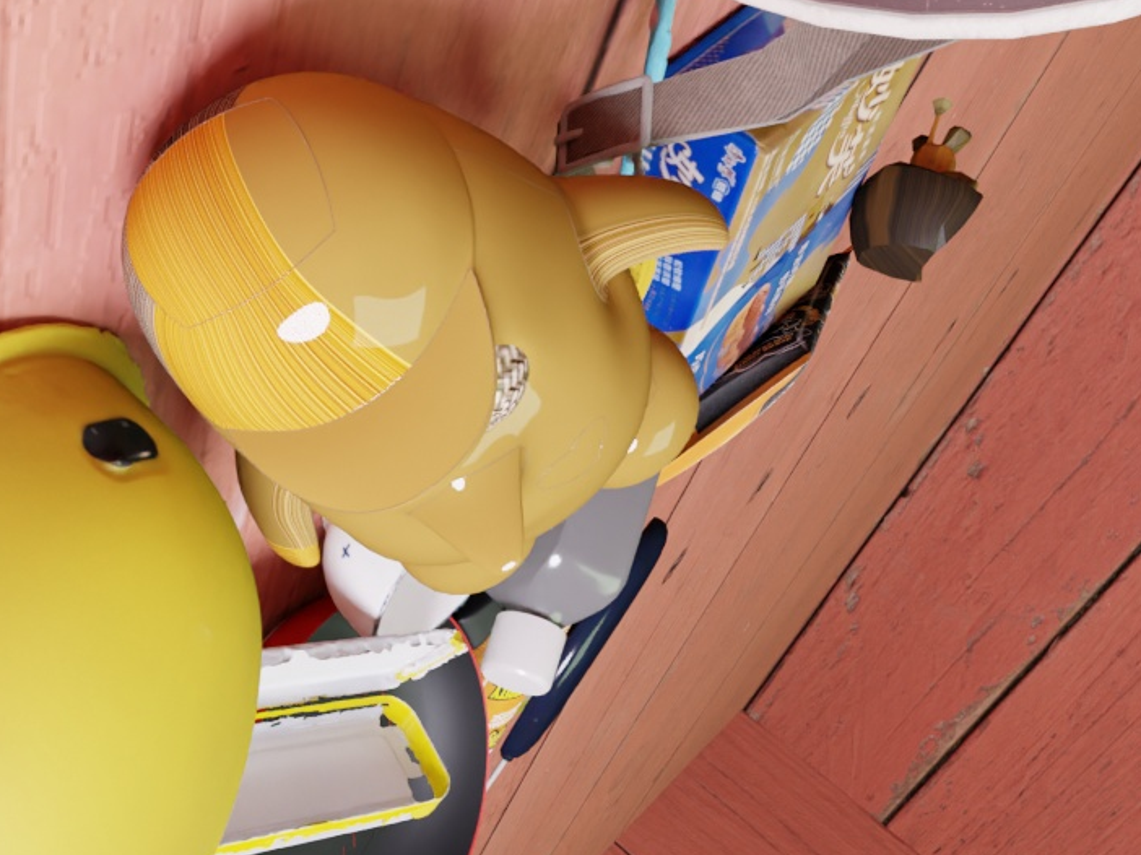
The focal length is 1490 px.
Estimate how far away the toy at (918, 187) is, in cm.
79.4
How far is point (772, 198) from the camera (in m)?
0.733
